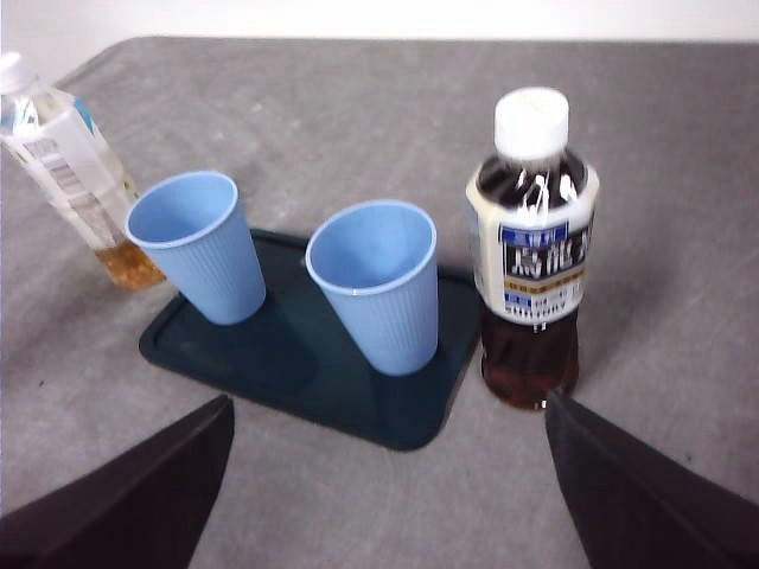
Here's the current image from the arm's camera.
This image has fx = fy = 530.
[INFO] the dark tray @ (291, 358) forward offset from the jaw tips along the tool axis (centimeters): 25.9
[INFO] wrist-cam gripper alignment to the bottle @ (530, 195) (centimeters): right by 6.2, then up by 2.3
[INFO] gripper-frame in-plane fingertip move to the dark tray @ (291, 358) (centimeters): left by 7.6, then down by 13.2
